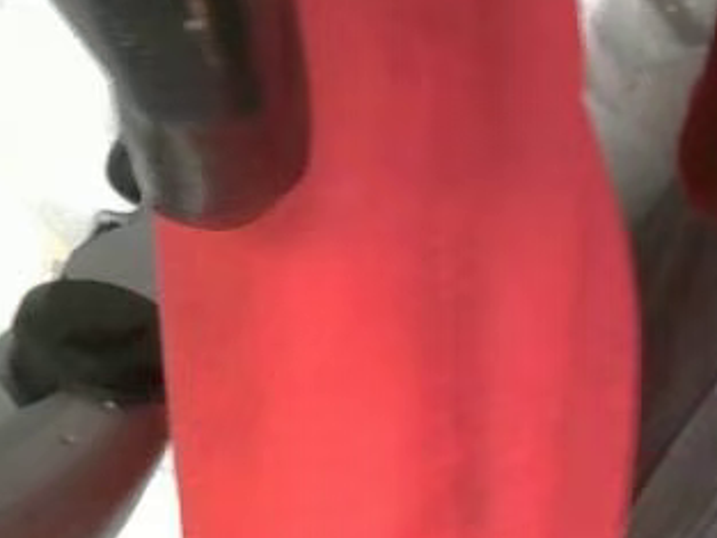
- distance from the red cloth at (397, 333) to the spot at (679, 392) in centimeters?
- 36.7cm
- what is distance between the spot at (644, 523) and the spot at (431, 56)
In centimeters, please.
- 38.4cm
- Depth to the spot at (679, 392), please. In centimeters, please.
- 44.1cm
